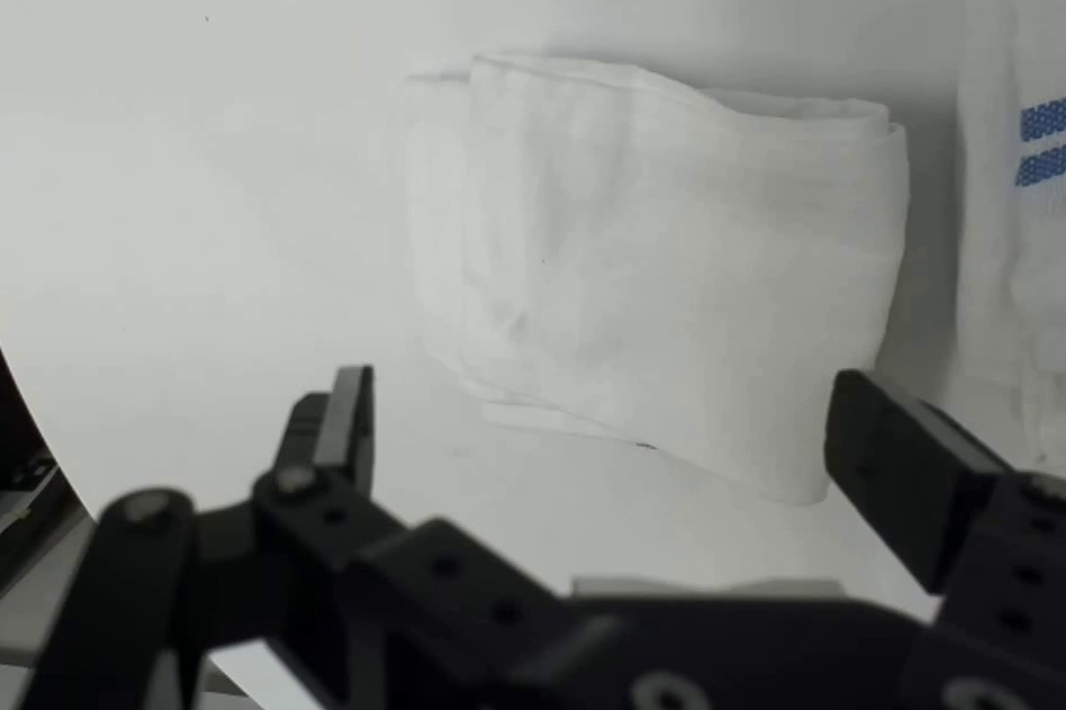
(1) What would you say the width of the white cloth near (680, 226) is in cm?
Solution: 18.5
